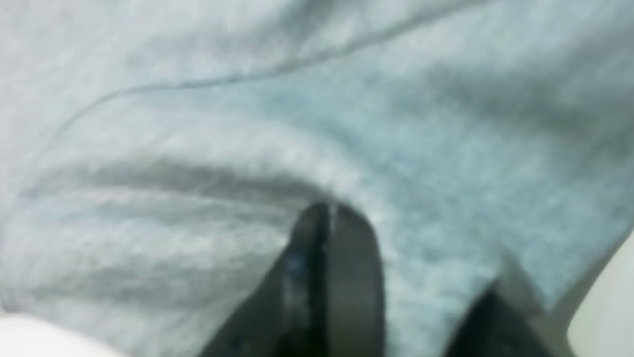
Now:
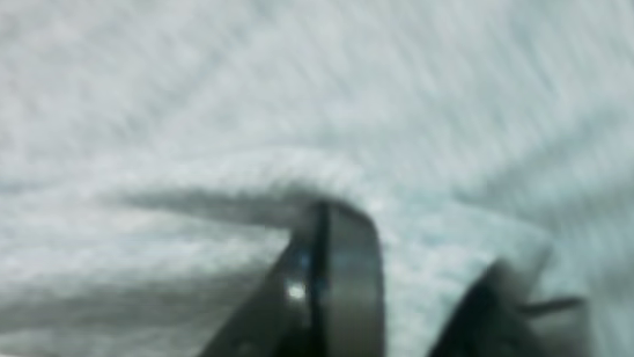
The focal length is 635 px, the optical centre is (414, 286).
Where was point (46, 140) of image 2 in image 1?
out of view
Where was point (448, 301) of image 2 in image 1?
moved
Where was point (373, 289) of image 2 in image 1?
moved
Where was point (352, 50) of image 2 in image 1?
out of view
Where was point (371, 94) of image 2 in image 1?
out of view
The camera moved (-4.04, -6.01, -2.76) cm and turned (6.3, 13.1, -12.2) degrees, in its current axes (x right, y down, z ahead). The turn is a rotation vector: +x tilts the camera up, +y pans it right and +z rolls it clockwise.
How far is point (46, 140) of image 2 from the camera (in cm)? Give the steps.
Match in image 1: out of view, so can't triangulate
Estimated depth ≈ 18.1 cm
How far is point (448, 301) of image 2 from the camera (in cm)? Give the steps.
Match in image 1: it moved, so can't triangulate
Estimated depth ≈ 9.6 cm
